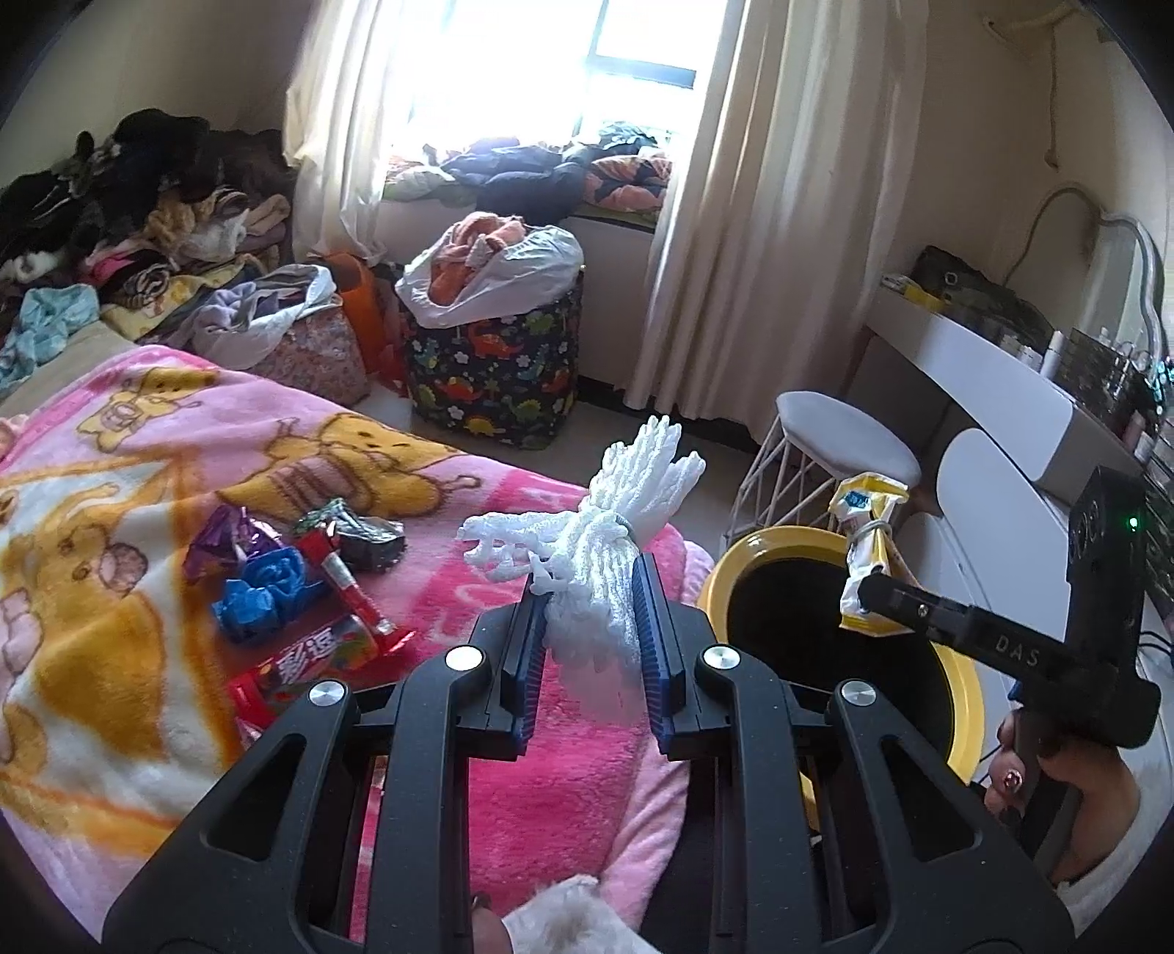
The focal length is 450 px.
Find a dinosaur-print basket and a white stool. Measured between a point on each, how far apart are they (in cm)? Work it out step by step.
Dinosaur-print basket: pixel (503, 379), depth ≈ 115.4 cm
White stool: pixel (833, 435), depth ≈ 78.2 cm
Gap in the image plane ≈ 71.5 cm
Depth gap = 115.4 − 78.2 = 37.2 cm
Distance = √(gap in the image plane² + depth gap²) = √(71.5² + 37.2²) = 80.6 cm
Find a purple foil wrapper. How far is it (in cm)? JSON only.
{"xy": [230, 538], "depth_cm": 22.4}
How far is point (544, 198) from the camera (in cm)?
122.1
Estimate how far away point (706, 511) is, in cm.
124.7
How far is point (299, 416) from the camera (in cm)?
38.6
